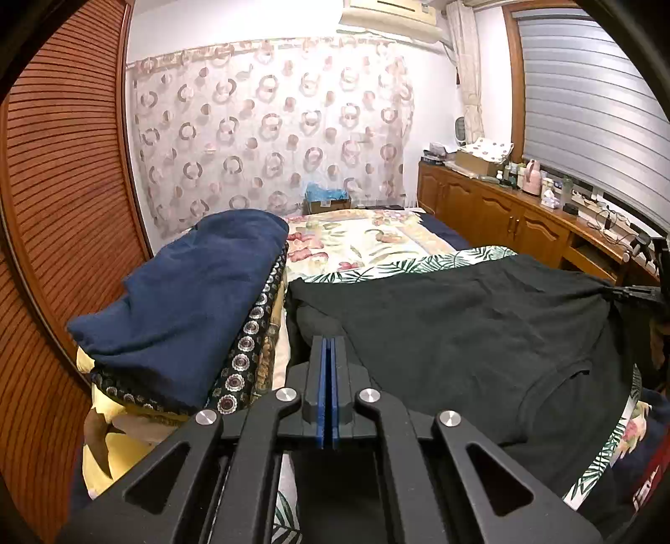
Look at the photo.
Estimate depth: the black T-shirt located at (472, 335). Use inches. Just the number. 11.4
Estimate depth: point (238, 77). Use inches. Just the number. 53.2
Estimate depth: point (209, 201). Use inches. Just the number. 70.0
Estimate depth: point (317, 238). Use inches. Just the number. 45.4
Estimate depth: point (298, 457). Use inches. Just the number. 7.0
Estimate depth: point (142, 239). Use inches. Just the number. 36.6
